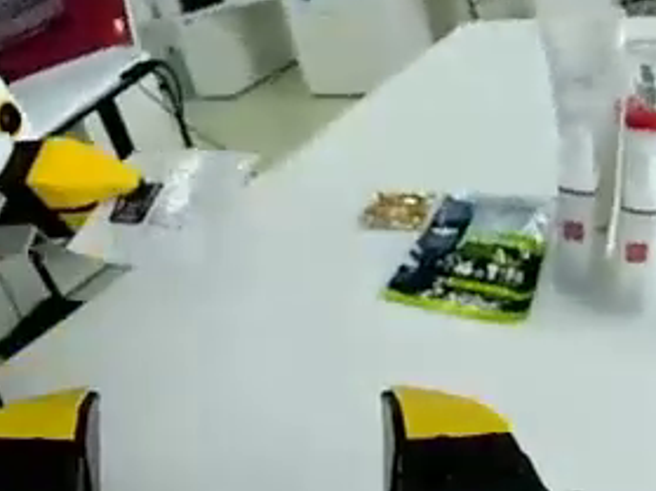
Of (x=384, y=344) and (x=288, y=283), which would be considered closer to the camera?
(x=384, y=344)

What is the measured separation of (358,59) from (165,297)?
267.6cm

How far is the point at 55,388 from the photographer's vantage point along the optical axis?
0.355 metres

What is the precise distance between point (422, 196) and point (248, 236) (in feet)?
0.597

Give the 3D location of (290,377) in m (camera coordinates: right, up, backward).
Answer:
(-0.024, -0.092, -0.338)

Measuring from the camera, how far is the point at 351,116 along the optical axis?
2.420ft

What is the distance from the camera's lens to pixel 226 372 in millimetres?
351

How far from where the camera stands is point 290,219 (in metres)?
0.517

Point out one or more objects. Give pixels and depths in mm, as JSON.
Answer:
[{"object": "skincare bottles", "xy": [645, 184], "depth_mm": 255}, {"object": "small gold packet", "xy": [398, 212], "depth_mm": 479}]

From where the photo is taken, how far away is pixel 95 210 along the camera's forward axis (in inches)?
7.87

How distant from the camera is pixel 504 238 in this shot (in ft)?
1.338

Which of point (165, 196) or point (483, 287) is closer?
point (165, 196)

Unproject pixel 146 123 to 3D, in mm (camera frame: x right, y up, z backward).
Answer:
(-778, 525, -2005)

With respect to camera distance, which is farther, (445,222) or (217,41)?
(217,41)

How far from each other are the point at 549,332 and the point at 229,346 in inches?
9.27

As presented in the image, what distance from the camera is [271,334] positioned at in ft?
1.238

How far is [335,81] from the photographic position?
9.820 feet

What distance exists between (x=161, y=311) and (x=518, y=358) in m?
0.299
